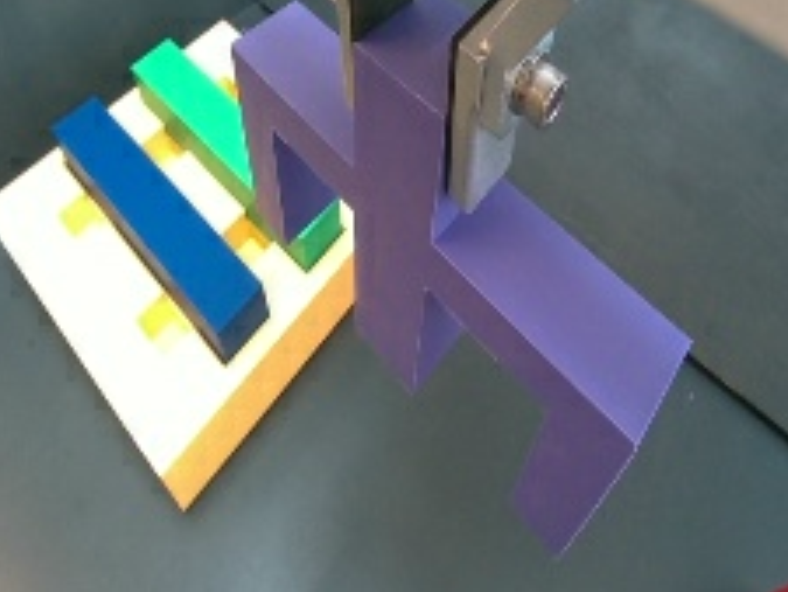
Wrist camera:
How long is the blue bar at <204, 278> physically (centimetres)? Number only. 19.7
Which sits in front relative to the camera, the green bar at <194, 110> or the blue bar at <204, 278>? blue bar
